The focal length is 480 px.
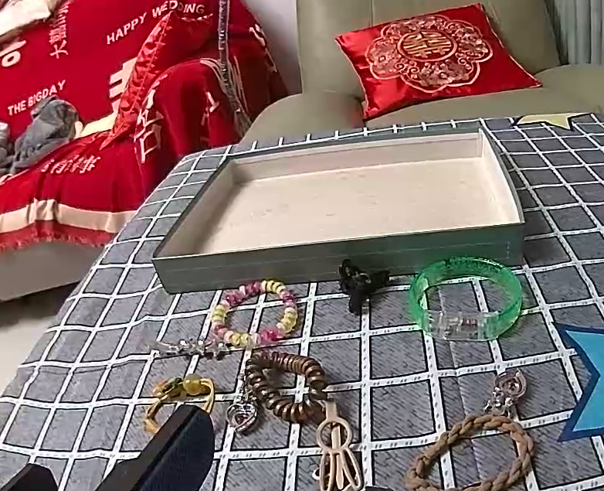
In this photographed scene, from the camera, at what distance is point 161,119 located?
1.056 m

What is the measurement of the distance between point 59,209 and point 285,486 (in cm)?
118.1

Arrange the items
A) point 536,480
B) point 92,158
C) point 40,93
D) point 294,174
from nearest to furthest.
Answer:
point 536,480 → point 294,174 → point 92,158 → point 40,93

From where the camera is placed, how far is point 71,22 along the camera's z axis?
1553mm

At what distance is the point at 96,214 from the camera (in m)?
1.172

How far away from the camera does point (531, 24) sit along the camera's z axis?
3.988ft

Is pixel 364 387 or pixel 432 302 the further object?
pixel 432 302

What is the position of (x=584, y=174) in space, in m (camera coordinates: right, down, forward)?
(0.283, -0.077, 0.419)

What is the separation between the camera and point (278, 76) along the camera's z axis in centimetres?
174.1

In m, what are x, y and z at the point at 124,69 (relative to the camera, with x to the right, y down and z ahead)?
(-0.676, -0.635, 1.581)

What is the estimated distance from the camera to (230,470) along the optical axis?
0.235 metres

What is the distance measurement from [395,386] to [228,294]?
156 mm

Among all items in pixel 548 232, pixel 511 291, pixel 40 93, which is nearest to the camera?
pixel 511 291

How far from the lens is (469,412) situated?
229 millimetres

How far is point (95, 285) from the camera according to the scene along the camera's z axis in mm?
435

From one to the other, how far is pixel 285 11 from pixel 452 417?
183.2cm

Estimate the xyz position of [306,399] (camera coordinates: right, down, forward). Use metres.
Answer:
(0.000, 0.088, 0.265)

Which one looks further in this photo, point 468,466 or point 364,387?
point 364,387

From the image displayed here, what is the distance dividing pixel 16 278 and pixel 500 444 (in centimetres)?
151.9

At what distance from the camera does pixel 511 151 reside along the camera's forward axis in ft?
1.628

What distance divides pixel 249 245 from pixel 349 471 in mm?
243

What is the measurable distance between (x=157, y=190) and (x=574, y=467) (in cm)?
55.5
